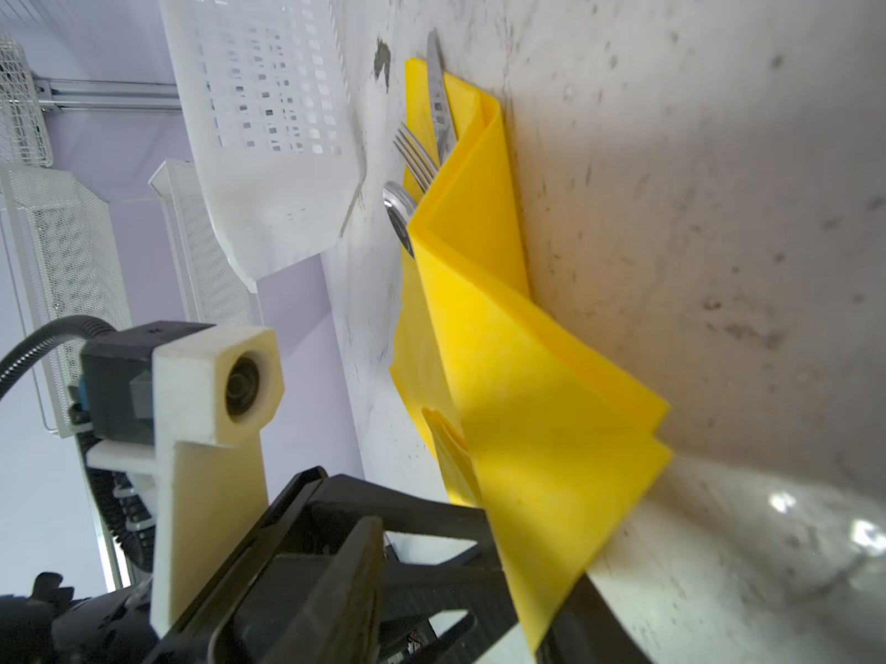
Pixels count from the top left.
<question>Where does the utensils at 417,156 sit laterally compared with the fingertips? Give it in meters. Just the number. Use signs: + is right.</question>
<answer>-0.012</answer>
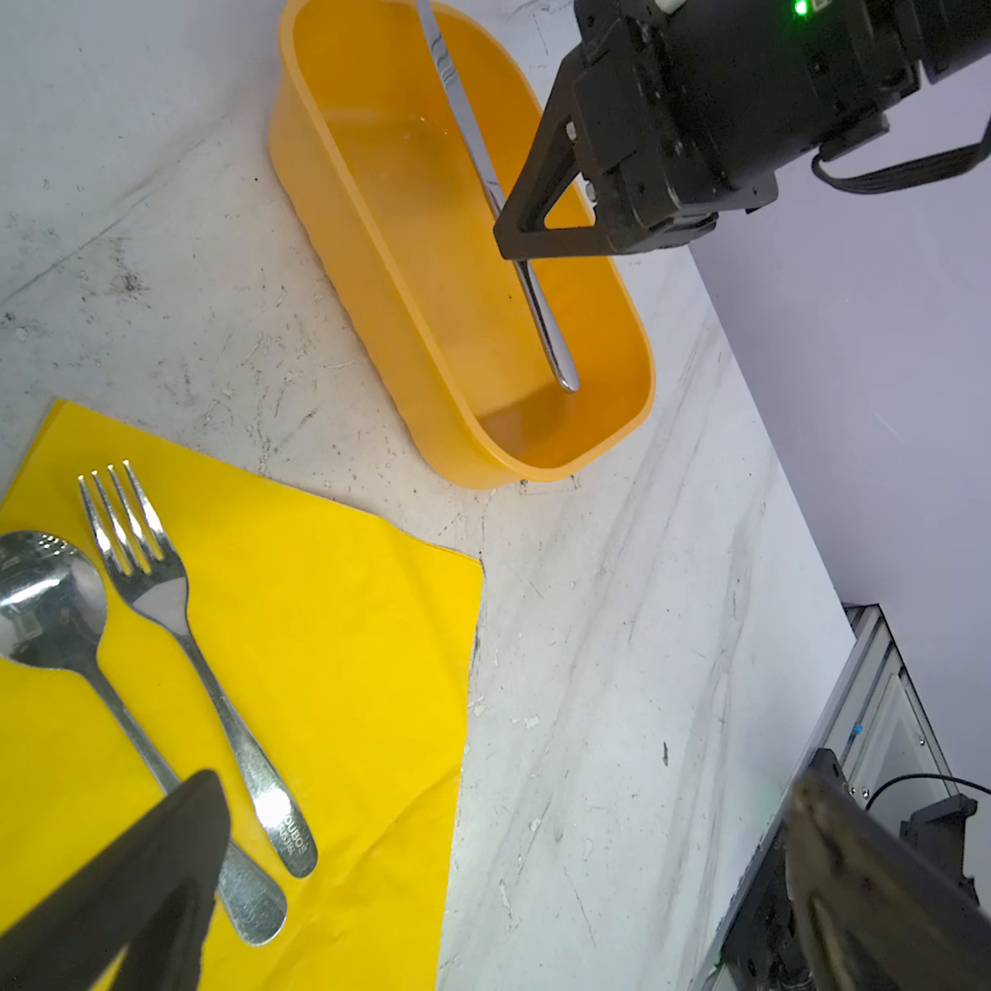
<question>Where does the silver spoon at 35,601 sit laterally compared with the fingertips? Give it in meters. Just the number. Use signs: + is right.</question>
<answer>-0.155</answer>
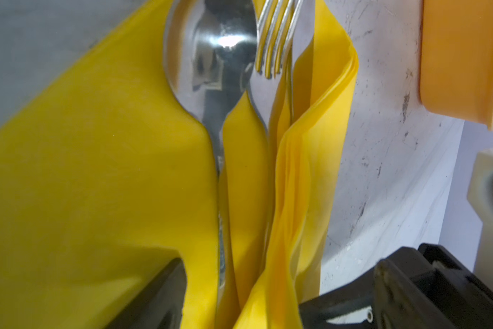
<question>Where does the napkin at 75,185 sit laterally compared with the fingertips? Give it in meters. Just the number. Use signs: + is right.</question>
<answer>-0.058</answer>
